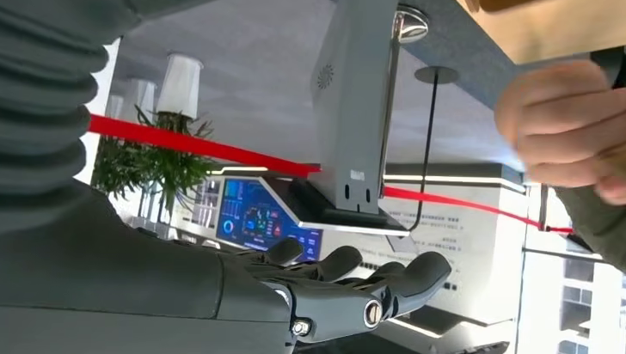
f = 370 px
Looking through the camera, pixel (494,181) is about 5.46 meters away.
The depth of pixel (350,141) is 1.30 meters.
From where the picture was taken, pixel (123,180) is about 3.08 meters away.
From the look of it, pixel (163,119) is 2.85 meters from the camera.
How much farther pixel (489,268) is than pixel (381,228) from the camera: 3.91 meters.
The estimated depth of pixel (347,77) from the camera is 1.30 meters.
The estimated distance from pixel (489,268) to pixel (123,180) is 4.82 meters.
